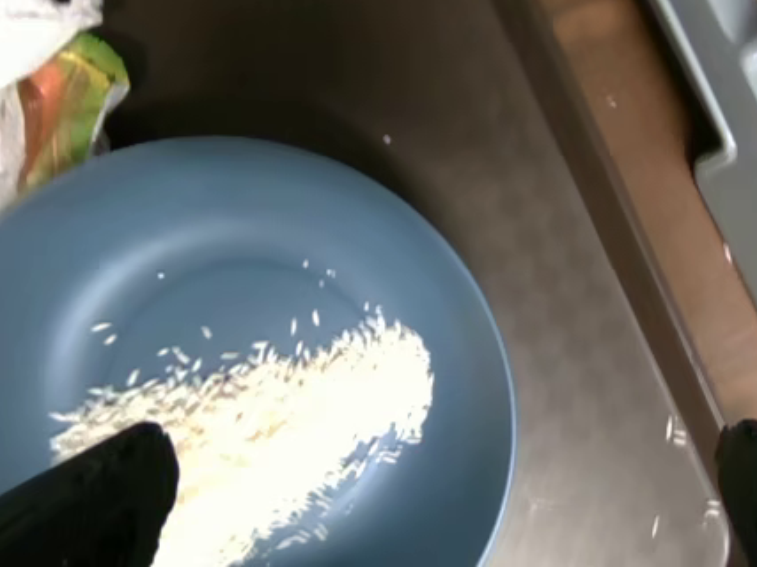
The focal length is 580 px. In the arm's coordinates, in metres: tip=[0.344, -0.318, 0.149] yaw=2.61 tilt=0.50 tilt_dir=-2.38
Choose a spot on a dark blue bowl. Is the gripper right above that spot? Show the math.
Dark blue bowl: at (162, 245)
Going straight down, the gripper lands at: (387, 338)
Gap right in the image ≈ -0.091 m
Gap up in the image ≈ 0.038 m
Image right, in the arm's axes = (cos(yaw), sin(yaw)) = (cos(2.61), sin(2.61)) = (-0.862, 0.507)
Image up, in the arm's axes = (-sin(yaw), cos(yaw)) = (-0.507, -0.862)
Move = gap right × image right + gap up × image up = -0.091 × (-0.862, 0.507) + 0.038 × (-0.507, -0.862) = (0.059, -0.079) m
Goal = tip + move = (0.344, -0.318) + (0.059, -0.079) = (0.403, -0.397) m
Distance to move = √(0.059² + (-0.079)²) = 0.099 m
Lined up (within 0.02 m)? 0.099 ≥ 0.02, so no
